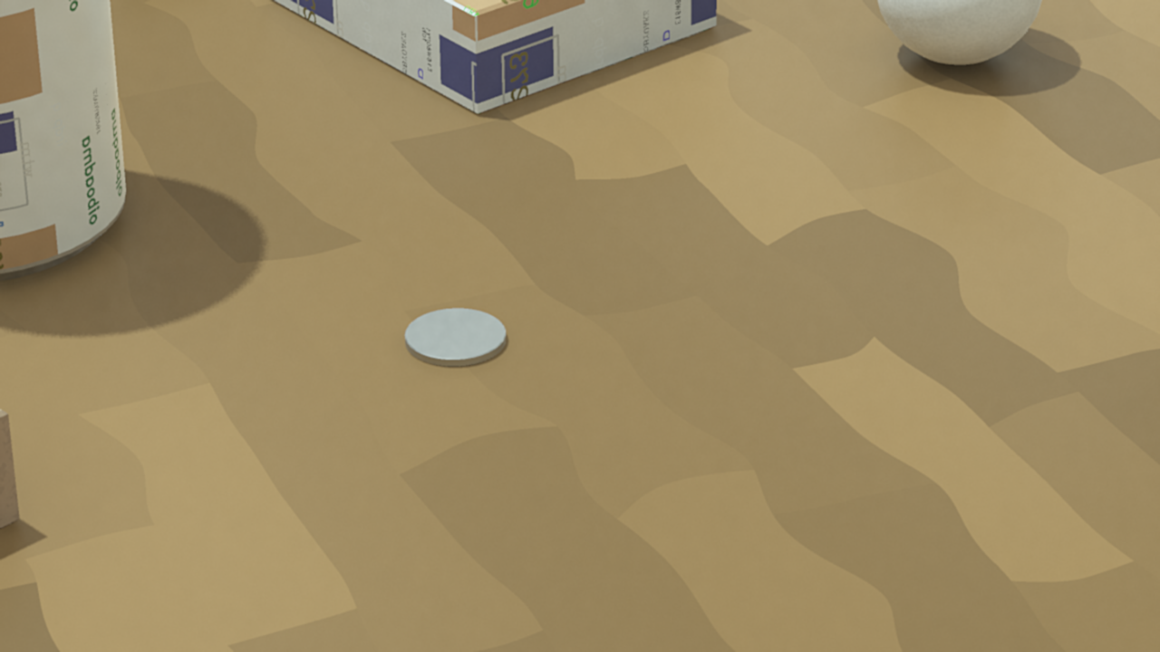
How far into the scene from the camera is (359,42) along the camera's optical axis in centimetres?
83.3

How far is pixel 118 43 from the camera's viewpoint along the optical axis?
0.839m

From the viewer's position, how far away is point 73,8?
71.8cm

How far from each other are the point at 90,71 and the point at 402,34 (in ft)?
0.355

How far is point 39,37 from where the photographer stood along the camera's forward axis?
71.3 cm

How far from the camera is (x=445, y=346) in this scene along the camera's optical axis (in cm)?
70.9

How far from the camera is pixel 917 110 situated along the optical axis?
804 millimetres

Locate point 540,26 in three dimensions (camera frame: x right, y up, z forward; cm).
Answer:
(-0.9, 6.9, 80.5)

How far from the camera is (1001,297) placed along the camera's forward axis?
0.728 m

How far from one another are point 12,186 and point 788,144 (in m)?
0.178

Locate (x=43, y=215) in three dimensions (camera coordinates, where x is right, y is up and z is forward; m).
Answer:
(-0.113, 0.023, 0.732)

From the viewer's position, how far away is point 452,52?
803 millimetres

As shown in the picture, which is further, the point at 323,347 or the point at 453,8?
the point at 453,8

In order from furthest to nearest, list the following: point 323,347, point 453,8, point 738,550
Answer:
point 453,8
point 323,347
point 738,550

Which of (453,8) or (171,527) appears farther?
(453,8)

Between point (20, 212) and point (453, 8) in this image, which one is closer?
point (20, 212)

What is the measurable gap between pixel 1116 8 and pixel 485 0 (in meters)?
0.162

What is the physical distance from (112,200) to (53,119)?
3.2cm

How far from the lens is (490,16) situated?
794 millimetres

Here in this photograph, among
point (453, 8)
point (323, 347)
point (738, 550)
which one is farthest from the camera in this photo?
point (453, 8)

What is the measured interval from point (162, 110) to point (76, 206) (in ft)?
0.248

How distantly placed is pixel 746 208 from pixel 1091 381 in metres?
0.100

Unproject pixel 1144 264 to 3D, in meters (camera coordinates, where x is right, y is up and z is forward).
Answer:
(0.120, 0.013, 0.740)
